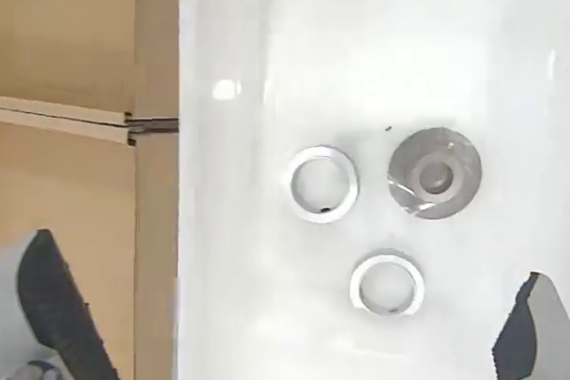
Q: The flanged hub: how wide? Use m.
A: 0.054
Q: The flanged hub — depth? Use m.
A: 0.265
